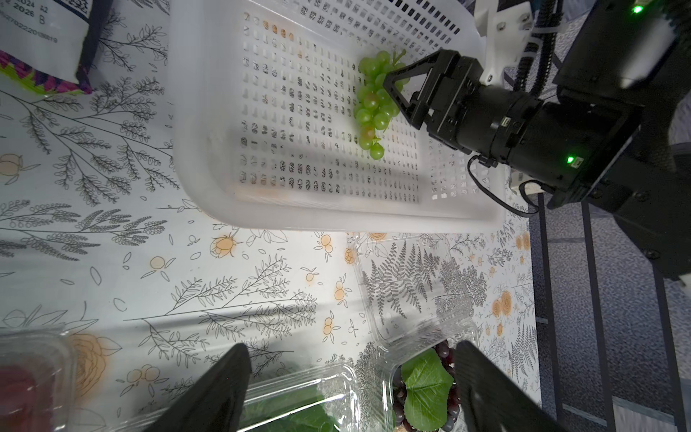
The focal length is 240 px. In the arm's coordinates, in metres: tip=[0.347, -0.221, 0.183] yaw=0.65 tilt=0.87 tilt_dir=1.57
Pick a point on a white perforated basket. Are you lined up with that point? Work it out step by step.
White perforated basket: pixel (272, 165)
Spot straight below the gripper: (246, 300)
Gap right in the image ~ 0.014 m
Gap up in the image ~ 0.124 m
Image right, in the arm's axes = (cos(yaw), sin(yaw)) = (cos(0.65), sin(0.65)) = (0.796, 0.605)
Image up, in the arm's axes = (-sin(yaw), cos(yaw)) = (-0.605, 0.796)
Move = gap right * image right + gap up * image up = 0.014 * (0.796, 0.605) + 0.124 * (-0.605, 0.796) = (-0.064, 0.107) m
Goal = tip + move = (0.347, -0.221) + (-0.064, 0.107) = (0.283, -0.114) m
Length of the move = sqrt((-0.064)**2 + 0.107**2) = 0.125 m
Lined up (within 0.02 m)? 0.125 >= 0.02, so no
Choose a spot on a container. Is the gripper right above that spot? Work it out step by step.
Container: pixel (260, 417)
Spot straight below the gripper: (246, 300)
Gap right in the image ~ 0.005 m
Gap up in the image ~ -0.074 m
Image right, in the arm's axes = (cos(yaw), sin(yaw)) = (cos(0.65), sin(0.65)) = (0.796, 0.605)
Image up, in the arm's axes = (-sin(yaw), cos(yaw)) = (-0.605, 0.796)
Move = gap right * image right + gap up * image up = 0.005 * (0.796, 0.605) + (-0.074) * (-0.605, 0.796) = (0.049, -0.056) m
Goal = tip + move = (0.347, -0.221) + (0.049, -0.056) = (0.396, -0.277) m
Length of the move = sqrt(0.049**2 + (-0.056)**2) = 0.074 m
Lined up (within 0.02 m)? 0.074 >= 0.02, so no
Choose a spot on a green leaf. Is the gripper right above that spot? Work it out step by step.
Green leaf: pixel (428, 380)
Spot straight below the gripper: (246, 300)
Gap right in the image ~ 0.185 m
Gap up in the image ~ -0.088 m
Image right, in the arm's axes = (cos(yaw), sin(yaw)) = (cos(0.65), sin(0.65)) = (0.796, 0.605)
Image up, in the arm's axes = (-sin(yaw), cos(yaw)) = (-0.605, 0.796)
Move = gap right * image right + gap up * image up = 0.185 * (0.796, 0.605) + (-0.088) * (-0.605, 0.796) = (0.201, 0.042) m
Goal = tip + move = (0.347, -0.221) + (0.201, 0.042) = (0.548, -0.179) m
Length of the move = sqrt(0.201**2 + 0.042**2) = 0.205 m
Lined up (within 0.02 m)? 0.205 >= 0.02, so no
